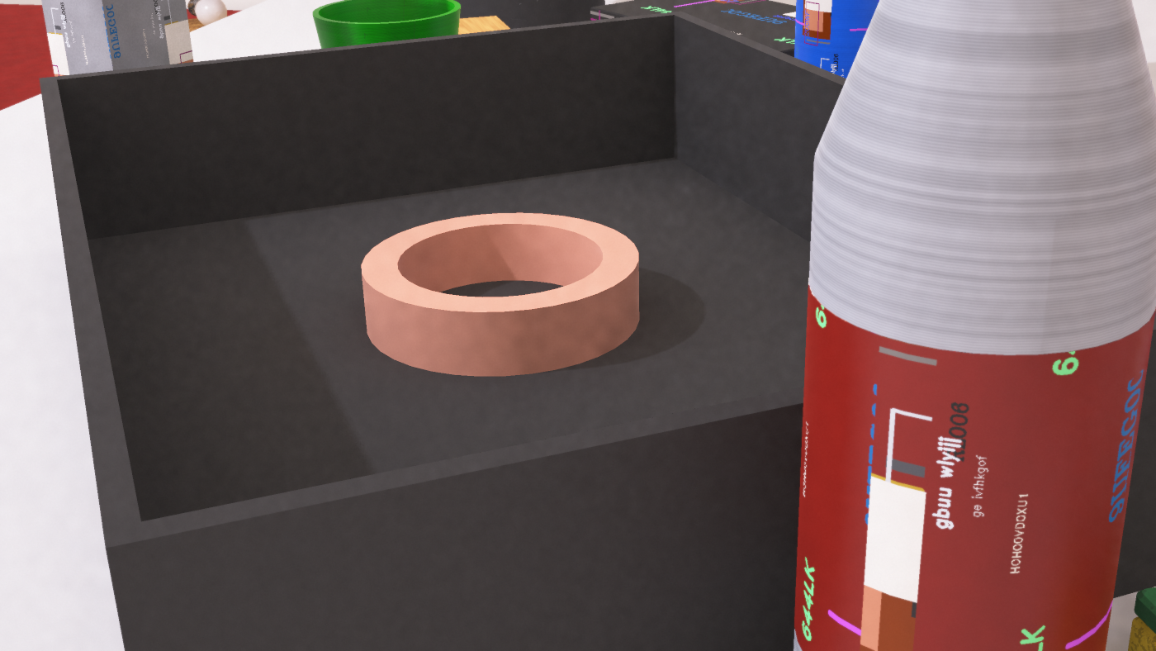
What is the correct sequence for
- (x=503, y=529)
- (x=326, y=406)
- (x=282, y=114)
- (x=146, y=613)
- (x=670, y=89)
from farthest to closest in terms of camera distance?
(x=670, y=89) > (x=282, y=114) > (x=326, y=406) > (x=503, y=529) > (x=146, y=613)

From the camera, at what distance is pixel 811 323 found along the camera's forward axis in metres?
0.254

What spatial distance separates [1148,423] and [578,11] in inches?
27.82

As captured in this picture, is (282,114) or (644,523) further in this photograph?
(282,114)

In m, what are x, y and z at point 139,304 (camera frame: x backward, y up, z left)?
(-0.554, 0.008, 0.172)

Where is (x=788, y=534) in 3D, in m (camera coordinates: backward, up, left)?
(-0.313, -0.046, -0.047)

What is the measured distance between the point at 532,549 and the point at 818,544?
60 millimetres

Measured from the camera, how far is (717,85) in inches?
25.81

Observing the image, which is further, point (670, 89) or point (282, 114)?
point (670, 89)

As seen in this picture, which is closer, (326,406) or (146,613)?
(146,613)

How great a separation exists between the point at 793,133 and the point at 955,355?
378 mm

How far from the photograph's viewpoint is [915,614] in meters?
0.250

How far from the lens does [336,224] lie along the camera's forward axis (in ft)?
2.084

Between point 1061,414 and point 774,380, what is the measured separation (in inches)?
9.64

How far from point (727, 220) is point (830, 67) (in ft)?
0.398

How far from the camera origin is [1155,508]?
1.162 ft

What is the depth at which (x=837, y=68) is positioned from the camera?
694 millimetres

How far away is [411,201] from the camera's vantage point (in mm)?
663

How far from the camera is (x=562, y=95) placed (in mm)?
681

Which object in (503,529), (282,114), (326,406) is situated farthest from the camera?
(282,114)

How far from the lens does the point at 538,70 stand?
0.672 metres

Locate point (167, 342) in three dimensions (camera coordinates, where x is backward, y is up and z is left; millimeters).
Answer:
(-519, -6, 151)

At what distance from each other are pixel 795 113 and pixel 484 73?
15.6 cm
